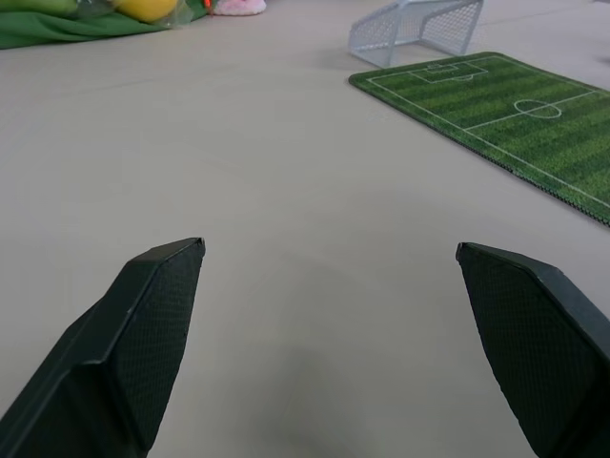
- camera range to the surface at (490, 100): 30cm
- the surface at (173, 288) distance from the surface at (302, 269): 8cm
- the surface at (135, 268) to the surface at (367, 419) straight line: 7cm
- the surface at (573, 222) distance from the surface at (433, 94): 16cm
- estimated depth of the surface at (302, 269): 15cm
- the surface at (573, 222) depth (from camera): 19cm
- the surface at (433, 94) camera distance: 30cm
